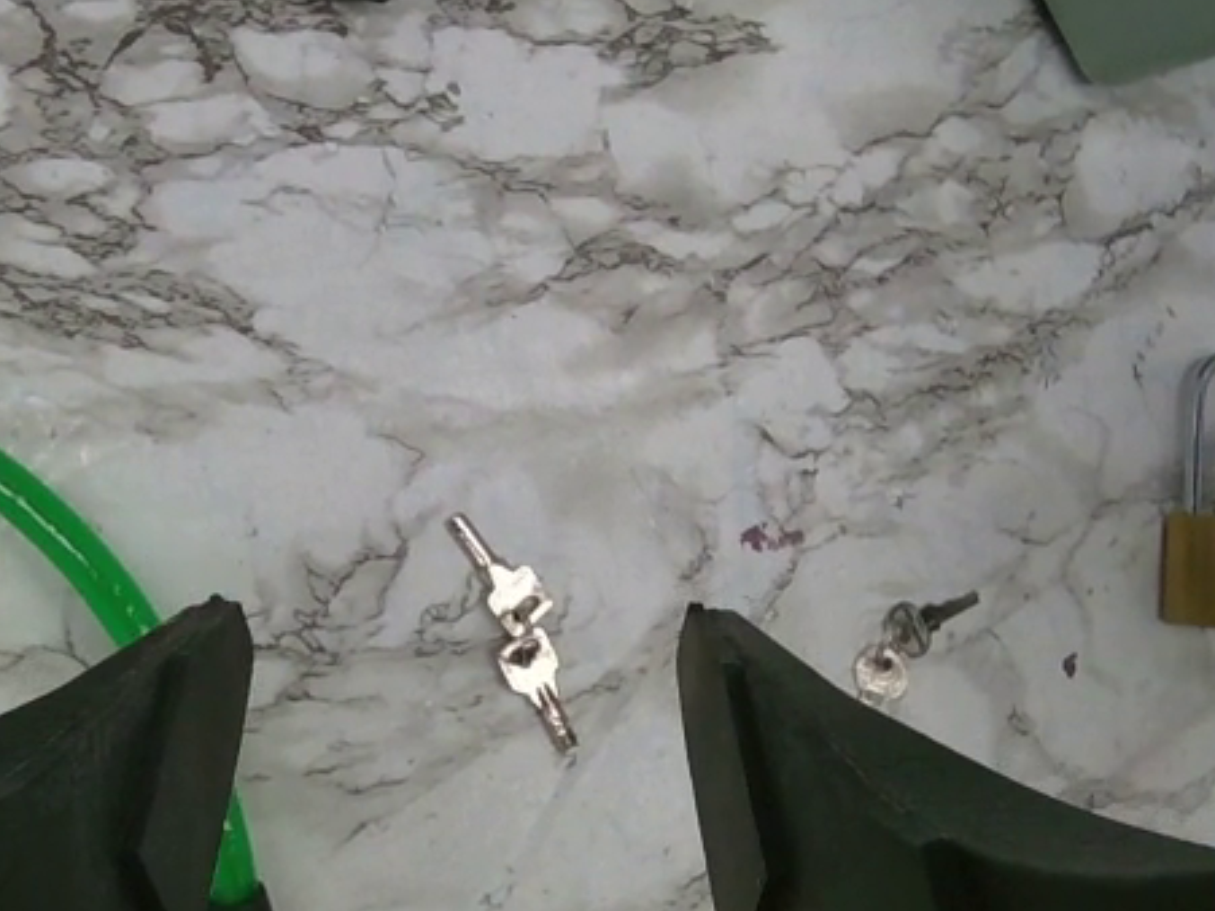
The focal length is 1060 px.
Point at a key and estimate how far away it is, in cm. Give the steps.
Position in the image: (521, 605)
Opposite edges: (462, 516), (536, 626)
Size in the image = sqrt((536 - 462)**2 + (626 - 516)**2) = 133 px
Physical size ~ 4.1 cm
Depth = focal length * physical size / size in the image = 1060 * 4.1 / 133 = 32.7 cm
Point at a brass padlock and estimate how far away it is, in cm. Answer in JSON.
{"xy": [1205, 553], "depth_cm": 41.6}
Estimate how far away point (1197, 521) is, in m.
0.416
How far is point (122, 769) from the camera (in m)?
0.102
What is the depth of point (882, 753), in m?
0.090
